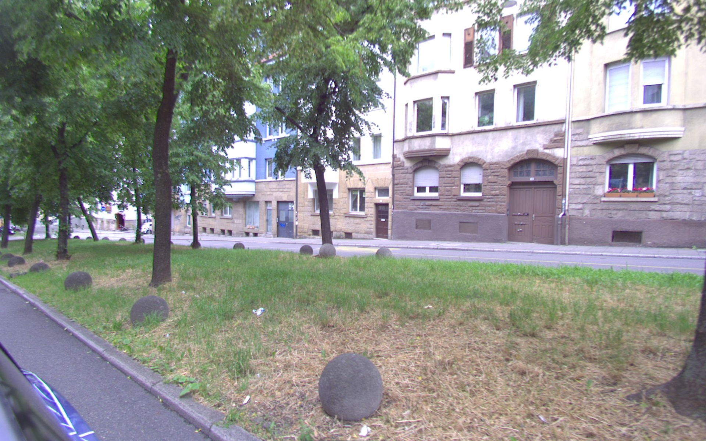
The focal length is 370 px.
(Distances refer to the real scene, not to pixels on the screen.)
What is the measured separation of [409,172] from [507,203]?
5607 millimetres

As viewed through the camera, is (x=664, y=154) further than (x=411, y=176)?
No

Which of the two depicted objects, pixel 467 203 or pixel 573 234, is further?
pixel 467 203

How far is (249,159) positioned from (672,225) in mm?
26427

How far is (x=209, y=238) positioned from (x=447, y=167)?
23.6m

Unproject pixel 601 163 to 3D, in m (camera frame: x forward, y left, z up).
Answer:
(14.80, -10.26, 2.20)

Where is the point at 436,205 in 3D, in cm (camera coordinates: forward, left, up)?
(1962, -474, 72)

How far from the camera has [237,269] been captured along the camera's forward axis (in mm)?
8391

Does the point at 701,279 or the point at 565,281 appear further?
the point at 701,279

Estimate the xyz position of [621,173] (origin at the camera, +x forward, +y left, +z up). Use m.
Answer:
(18.27, -13.64, 2.22)

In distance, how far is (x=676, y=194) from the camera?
13306 millimetres

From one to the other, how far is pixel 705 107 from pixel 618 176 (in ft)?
19.4

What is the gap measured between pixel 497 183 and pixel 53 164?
17.9m

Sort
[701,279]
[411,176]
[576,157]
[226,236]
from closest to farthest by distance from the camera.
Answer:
[701,279] → [576,157] → [411,176] → [226,236]

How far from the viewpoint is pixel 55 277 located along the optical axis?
340 inches

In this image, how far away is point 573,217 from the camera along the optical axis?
15401mm

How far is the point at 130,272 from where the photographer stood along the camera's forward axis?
30.2ft

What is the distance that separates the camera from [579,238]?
1522 cm

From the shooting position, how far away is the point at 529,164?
55.1 ft

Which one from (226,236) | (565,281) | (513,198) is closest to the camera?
(565,281)

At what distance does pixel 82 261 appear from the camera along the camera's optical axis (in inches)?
494

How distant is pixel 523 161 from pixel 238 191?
865 inches

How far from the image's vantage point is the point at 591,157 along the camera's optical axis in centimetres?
1496
